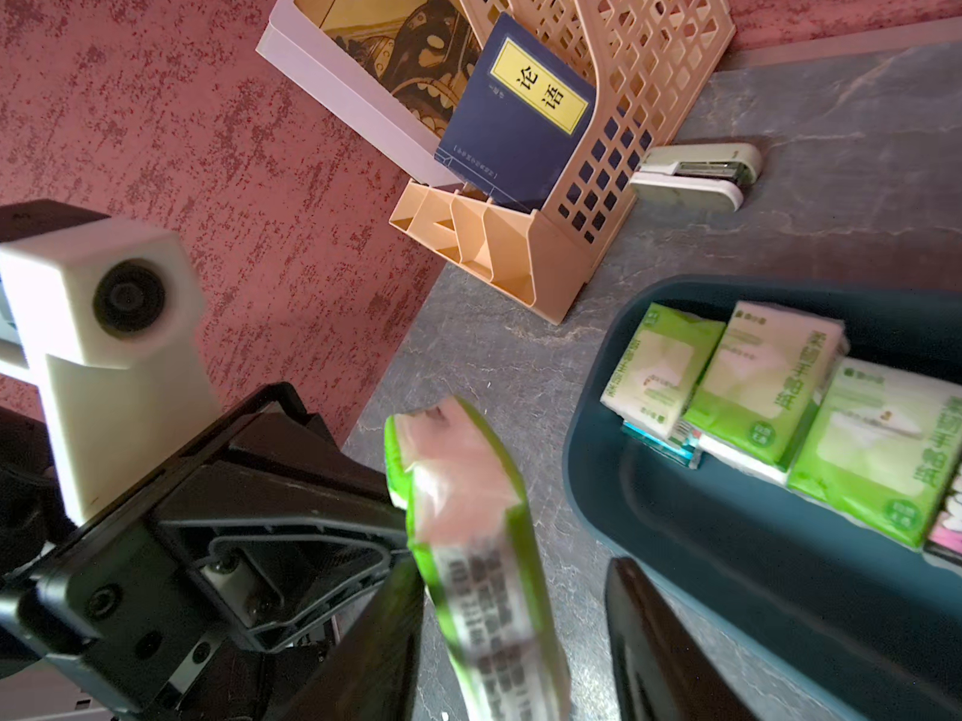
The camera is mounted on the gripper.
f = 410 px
The gap between the jaw tips and the blue book is about 0.39 metres.
